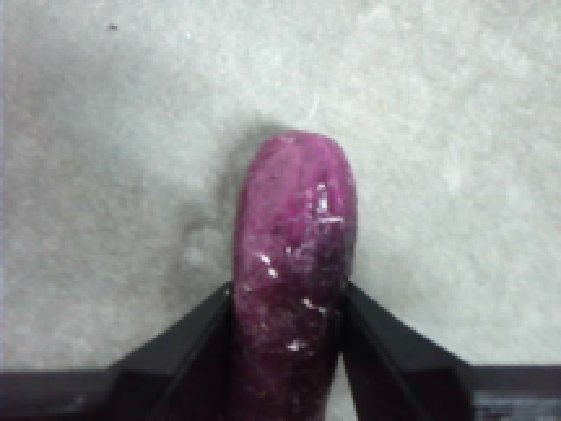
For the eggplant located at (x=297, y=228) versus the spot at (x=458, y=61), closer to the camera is the eggplant located at (x=297, y=228).
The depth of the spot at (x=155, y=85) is 15.8 cm.
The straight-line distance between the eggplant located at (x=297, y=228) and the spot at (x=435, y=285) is 7.7 cm.
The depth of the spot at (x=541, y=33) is 16.0 cm.
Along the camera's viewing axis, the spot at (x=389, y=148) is 15.6 cm out.
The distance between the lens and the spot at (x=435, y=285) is 15.1 cm.
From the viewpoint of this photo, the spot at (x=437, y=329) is 15.0 cm away.
